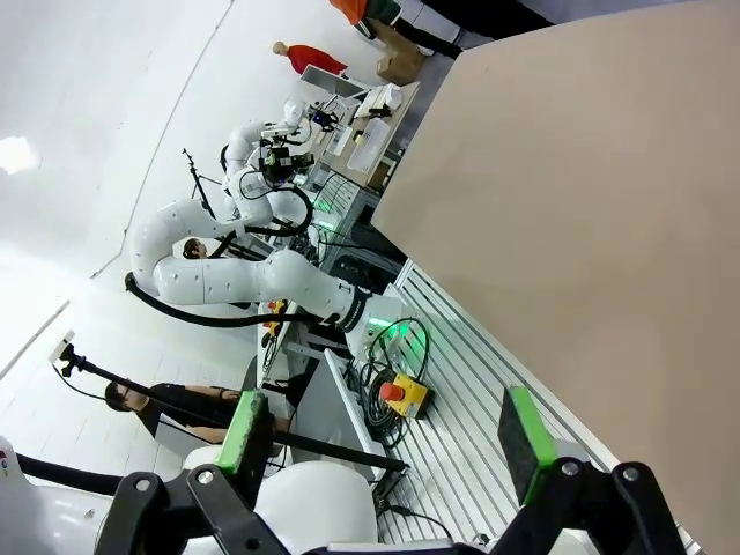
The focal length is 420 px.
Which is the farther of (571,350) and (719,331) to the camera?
(571,350)

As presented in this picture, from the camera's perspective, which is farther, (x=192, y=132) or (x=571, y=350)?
(x=192, y=132)

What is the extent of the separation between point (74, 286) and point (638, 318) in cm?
509.9

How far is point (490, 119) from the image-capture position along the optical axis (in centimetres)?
81.0

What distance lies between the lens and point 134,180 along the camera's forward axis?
13.481ft

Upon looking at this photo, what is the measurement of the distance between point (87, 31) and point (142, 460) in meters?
4.34

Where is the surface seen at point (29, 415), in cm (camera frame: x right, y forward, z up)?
(-263.0, 231.5, -100.3)

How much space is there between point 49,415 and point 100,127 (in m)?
3.08

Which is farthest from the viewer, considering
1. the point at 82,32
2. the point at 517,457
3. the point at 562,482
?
the point at 82,32

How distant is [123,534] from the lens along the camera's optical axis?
0.224 ft

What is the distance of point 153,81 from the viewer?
367.0 cm

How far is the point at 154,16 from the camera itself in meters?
3.33

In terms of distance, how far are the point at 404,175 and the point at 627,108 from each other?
72.0 cm

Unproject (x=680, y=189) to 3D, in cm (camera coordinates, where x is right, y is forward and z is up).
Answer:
(34.1, 36.4, 10.6)

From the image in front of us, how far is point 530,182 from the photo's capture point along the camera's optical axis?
622mm

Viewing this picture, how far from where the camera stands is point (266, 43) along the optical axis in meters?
3.81

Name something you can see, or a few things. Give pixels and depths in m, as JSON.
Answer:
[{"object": "beige table", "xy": [601, 208], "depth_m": 0.467}]

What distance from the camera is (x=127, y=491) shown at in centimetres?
8.1
